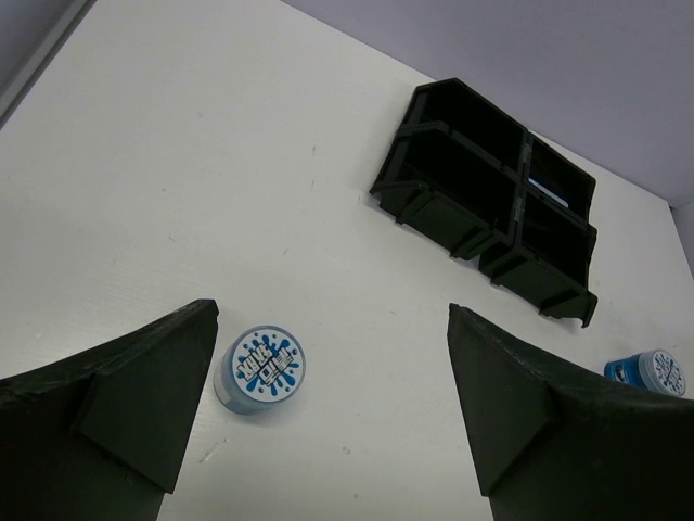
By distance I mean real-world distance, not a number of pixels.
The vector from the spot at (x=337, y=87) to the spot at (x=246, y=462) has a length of 504 millimeters.
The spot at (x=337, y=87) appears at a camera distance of 619 millimeters.
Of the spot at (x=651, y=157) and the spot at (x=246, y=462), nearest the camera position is the spot at (x=246, y=462).
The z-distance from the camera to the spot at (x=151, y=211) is 424 millimeters.
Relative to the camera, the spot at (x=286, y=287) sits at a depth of 453 millimeters.
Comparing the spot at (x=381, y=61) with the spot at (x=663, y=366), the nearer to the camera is the spot at (x=663, y=366).
